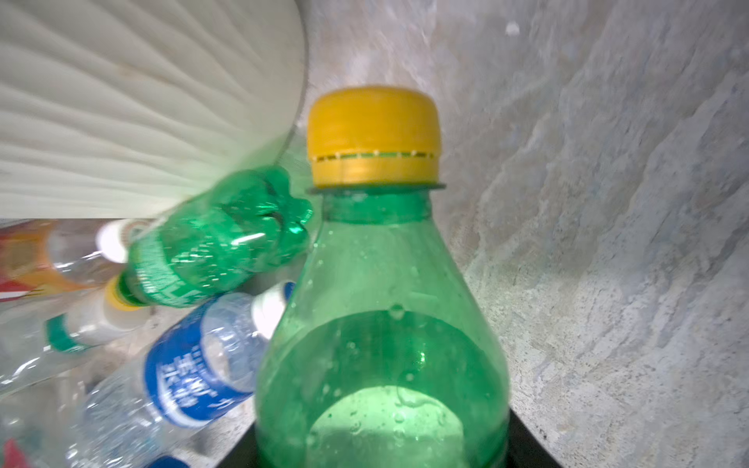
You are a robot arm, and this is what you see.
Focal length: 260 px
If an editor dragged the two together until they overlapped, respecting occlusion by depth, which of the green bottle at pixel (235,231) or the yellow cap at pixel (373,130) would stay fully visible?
The yellow cap
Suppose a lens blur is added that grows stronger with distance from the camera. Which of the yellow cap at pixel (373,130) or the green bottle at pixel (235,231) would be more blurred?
The green bottle
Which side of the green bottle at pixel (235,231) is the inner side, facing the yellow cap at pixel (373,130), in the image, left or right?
Right
